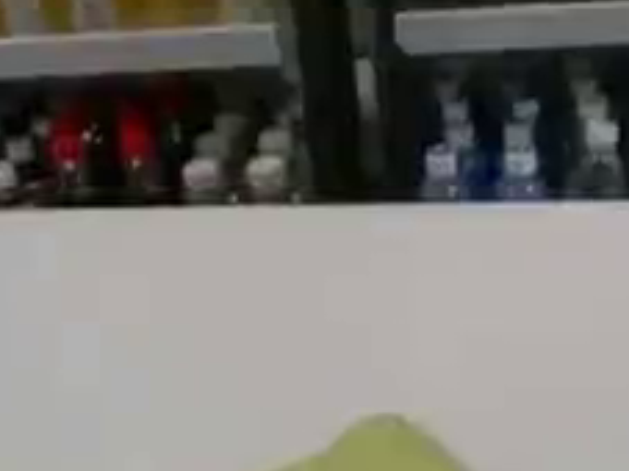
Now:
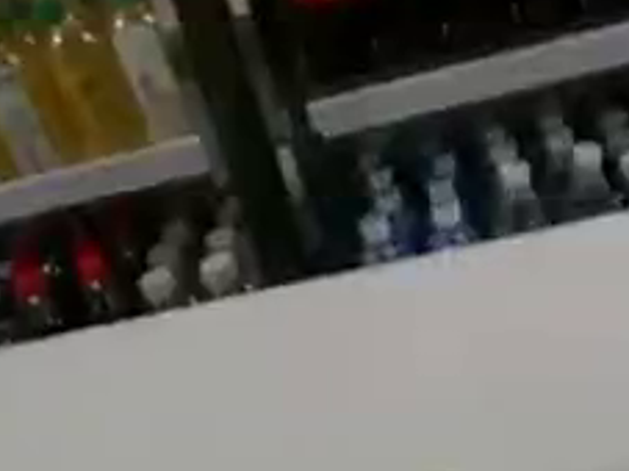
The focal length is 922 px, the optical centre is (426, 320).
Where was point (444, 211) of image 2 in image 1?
[518, 158]
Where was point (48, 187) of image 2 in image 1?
[104, 48]
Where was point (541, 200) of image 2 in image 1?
[625, 168]
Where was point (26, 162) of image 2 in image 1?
[84, 16]
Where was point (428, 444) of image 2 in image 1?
[489, 437]
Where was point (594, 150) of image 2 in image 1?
out of view
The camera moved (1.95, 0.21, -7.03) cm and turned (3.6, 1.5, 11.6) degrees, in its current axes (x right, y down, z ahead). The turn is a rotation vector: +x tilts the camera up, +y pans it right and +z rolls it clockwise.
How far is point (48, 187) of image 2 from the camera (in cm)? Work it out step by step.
In image 1: (104, 48)
Lens distortion: small
Without the rotation = (104, 48) rotated by (-3.6, -1.5, -11.6) degrees = (39, 179)
Shift in x = 39 - 48 = -9 px, too small to triangulate
Depth by eye: about 94.7 cm
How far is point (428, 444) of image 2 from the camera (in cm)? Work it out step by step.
In image 1: (489, 437)
Lens distortion: small
Without the rotation = (489, 437) rotated by (-3.6, -1.5, -11.6) degrees = (494, 483)
Shift in x = 494 - 428 = 66 px
Pixels from centre = 494 - 426 = 68 px
Depth = (focal length * move right - pixels from centre * move ahead) / shift = (922 * 1.95 - 68 * (-7.03)) / 66 = (1797.9 - (-478.04)) / 66 = 2275.94 / 66 = 34.5 cm
